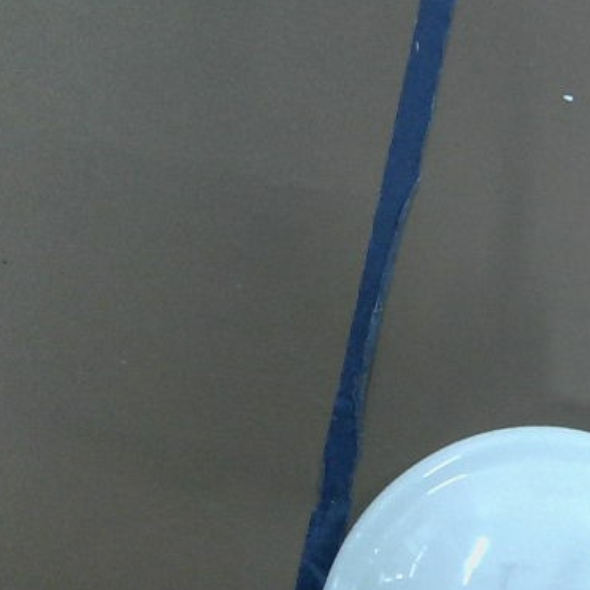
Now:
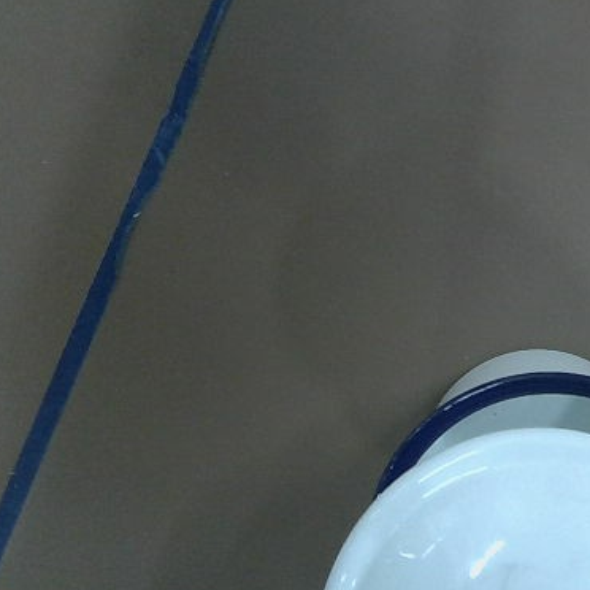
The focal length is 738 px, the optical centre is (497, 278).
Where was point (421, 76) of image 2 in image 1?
out of view
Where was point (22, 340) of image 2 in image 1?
out of view
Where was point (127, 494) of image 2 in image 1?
out of view
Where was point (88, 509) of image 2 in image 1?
out of view
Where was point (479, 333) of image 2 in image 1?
out of view
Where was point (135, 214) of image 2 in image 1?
out of view
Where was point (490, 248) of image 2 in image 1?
out of view
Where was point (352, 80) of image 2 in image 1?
out of view
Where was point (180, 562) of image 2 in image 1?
out of view
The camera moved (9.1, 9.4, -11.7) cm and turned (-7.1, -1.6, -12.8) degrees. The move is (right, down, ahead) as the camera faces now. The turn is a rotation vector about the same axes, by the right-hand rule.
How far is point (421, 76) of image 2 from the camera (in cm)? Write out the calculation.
Same point in image 1: out of view, so can't triangulate
Estimated depth: about 31.4 cm
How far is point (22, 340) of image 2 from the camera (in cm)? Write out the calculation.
Same point in image 1: out of view, so can't triangulate
Estimated depth: about 31.9 cm
